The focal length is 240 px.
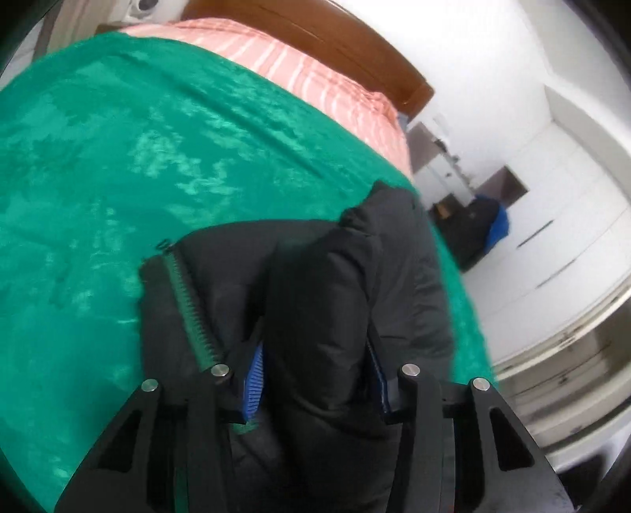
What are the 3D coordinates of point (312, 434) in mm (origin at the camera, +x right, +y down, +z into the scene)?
(0, 72, 84)

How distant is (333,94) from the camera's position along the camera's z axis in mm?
1089

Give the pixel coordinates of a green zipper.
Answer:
[190, 307]

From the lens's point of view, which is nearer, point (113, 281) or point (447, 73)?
point (113, 281)

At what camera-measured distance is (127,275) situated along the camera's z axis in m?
0.17

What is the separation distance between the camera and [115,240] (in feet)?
0.60

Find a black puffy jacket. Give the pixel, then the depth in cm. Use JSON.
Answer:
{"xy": [315, 296], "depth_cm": 9.8}

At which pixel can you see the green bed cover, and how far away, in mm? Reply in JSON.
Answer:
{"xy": [117, 178], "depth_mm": 210}

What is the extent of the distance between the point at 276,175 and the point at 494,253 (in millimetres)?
2291

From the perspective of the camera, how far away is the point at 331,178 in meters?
0.55

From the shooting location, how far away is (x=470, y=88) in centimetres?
134.5

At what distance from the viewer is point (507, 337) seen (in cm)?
158.8

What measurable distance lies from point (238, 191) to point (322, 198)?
191 millimetres

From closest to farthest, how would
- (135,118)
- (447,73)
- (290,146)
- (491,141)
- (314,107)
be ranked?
(135,118) < (290,146) < (314,107) < (447,73) < (491,141)

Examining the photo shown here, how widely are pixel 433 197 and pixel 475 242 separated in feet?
1.74

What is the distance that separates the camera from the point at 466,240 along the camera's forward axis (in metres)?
1.72

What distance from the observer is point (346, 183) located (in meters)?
0.59

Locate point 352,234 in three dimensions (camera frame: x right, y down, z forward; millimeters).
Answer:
(16, -12, 99)

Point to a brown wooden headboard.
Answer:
[355, 47]

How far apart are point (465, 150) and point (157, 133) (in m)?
2.51

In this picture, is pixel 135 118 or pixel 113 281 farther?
pixel 135 118
